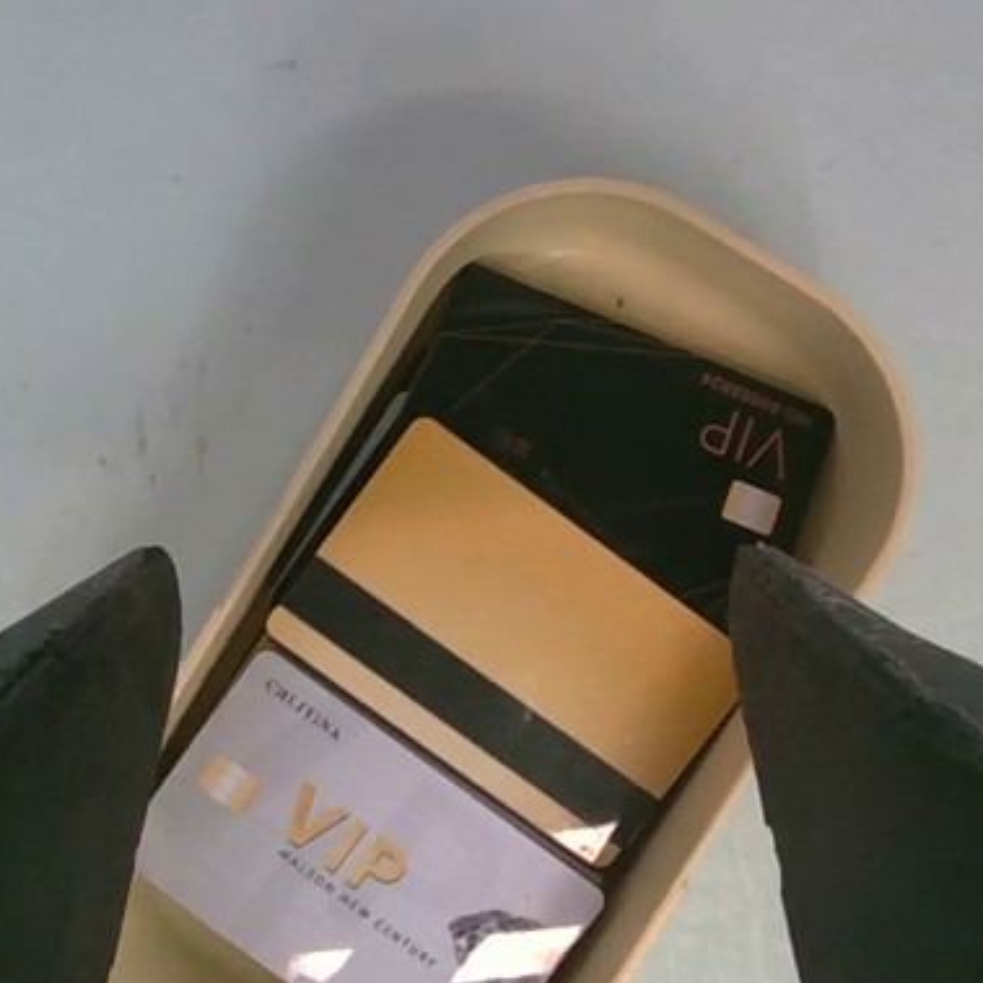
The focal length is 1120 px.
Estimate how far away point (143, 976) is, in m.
0.22
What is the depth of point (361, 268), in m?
0.25
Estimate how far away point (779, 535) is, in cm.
22.9
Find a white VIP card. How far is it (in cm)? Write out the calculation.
Position in the image: (325, 849)
Opposite edges: (283, 978), (435, 771)
Size in the image = √((435 − 283)² + (978 − 771)²) = 257 px
Actual size ≈ 5.3 cm
Distance = focal length × actual size ÷ size in the image = 1120 × 5.3 ÷ 257 = 23.1 cm
